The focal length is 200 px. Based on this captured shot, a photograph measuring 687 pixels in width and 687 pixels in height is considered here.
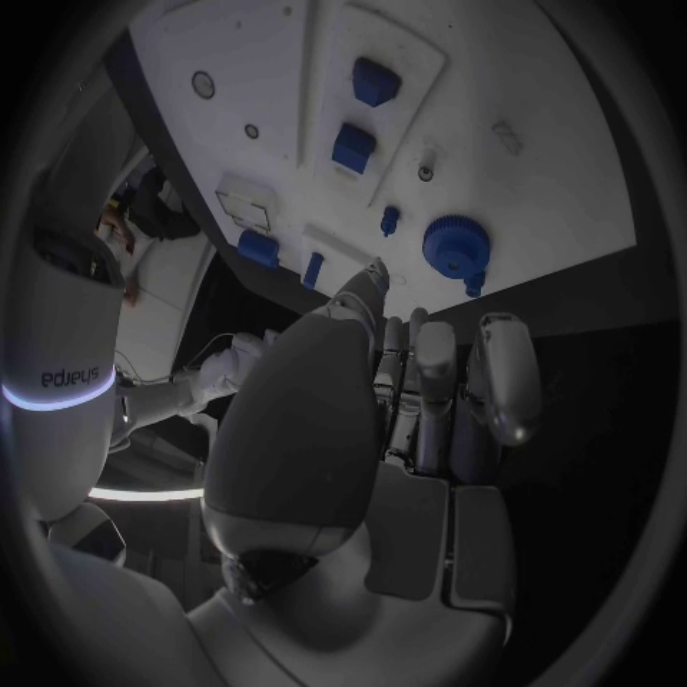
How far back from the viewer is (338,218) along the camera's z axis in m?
0.19

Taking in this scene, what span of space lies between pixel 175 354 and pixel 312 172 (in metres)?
2.00

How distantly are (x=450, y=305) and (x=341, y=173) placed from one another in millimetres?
206

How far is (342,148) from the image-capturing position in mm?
93

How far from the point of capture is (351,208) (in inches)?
6.66

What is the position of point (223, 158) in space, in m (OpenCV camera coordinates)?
(-0.127, -0.154, 0.142)

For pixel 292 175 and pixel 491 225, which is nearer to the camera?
pixel 491 225

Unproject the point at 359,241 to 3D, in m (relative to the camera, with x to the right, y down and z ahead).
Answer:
(0.014, -0.095, 0.212)

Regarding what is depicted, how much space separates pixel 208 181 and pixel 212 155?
0.06m

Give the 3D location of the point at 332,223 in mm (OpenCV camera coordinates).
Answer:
(-16, -107, 201)

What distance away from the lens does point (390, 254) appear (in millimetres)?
213

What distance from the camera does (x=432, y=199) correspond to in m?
0.13

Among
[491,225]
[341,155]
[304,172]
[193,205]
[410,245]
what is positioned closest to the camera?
[341,155]

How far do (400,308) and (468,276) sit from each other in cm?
17.4

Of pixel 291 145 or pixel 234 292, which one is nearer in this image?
pixel 291 145

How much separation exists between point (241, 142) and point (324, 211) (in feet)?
0.33

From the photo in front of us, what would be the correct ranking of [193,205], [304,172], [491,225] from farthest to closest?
[193,205] > [304,172] > [491,225]

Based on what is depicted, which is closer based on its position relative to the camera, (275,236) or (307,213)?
(307,213)

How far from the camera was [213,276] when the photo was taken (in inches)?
58.76

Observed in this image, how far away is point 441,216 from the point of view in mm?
137

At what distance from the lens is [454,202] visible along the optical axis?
0.394ft

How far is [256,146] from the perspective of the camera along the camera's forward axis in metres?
0.12

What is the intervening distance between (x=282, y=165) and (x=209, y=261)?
1894 millimetres
